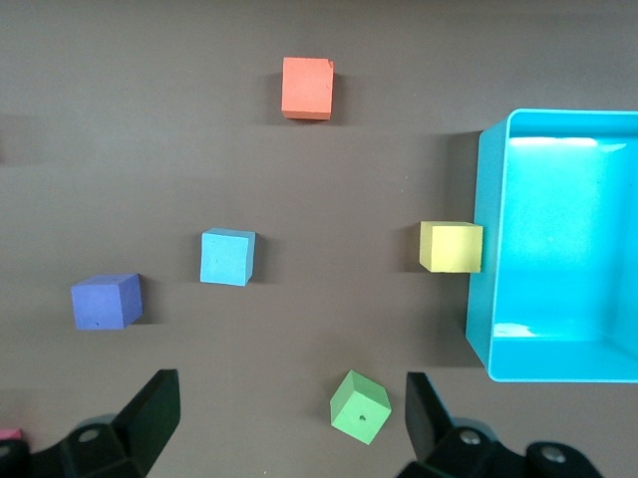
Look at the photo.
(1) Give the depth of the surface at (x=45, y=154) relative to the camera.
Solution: The surface at (x=45, y=154) sits about 522 millimeters away.
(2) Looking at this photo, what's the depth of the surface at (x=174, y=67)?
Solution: Estimated at 506 millimeters.
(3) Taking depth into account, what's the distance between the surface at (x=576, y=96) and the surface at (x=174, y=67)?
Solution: Roughly 538 millimeters in a straight line.
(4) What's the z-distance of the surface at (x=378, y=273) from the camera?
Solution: 550 millimeters or so.
